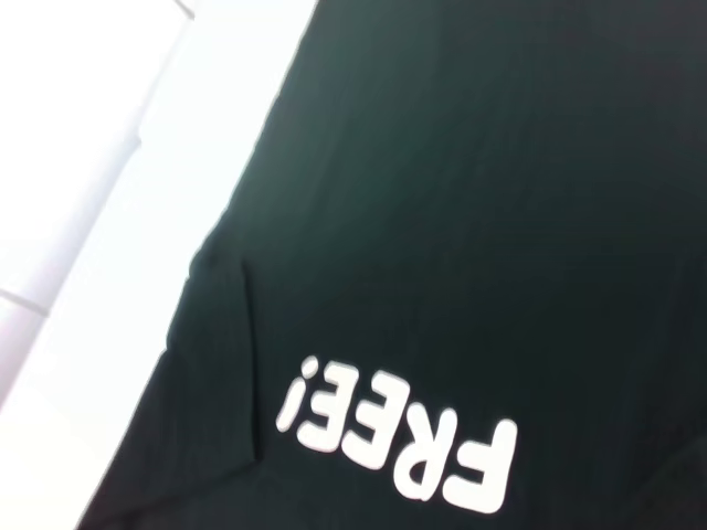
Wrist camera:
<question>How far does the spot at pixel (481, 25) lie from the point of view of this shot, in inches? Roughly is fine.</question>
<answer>~20 inches</answer>
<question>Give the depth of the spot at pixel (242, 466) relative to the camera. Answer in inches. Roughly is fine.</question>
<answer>~18 inches</answer>
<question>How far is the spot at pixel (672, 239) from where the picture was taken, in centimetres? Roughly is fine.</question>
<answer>~34 centimetres</answer>
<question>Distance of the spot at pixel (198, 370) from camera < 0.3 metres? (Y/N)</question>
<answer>N</answer>
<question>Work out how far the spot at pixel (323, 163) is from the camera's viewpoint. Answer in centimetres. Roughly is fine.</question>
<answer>~54 centimetres</answer>
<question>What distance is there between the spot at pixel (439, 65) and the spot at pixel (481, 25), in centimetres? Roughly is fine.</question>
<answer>~4 centimetres</answer>
